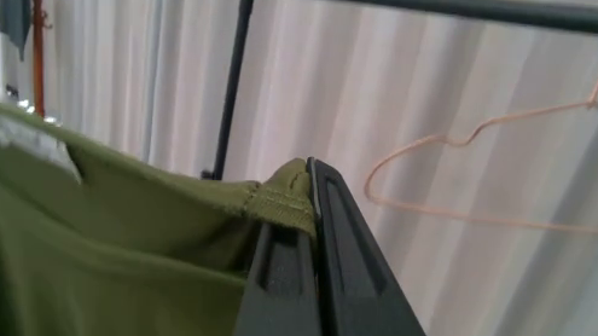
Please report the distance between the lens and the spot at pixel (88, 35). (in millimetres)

2367 millimetres

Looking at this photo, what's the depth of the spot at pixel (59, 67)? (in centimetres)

275.2 centimetres

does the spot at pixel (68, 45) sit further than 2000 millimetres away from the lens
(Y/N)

Y

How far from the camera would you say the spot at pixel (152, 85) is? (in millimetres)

1988 millimetres

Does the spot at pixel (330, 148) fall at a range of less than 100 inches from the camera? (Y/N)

Y

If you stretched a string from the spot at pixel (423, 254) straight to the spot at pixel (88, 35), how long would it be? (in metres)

2.310 metres

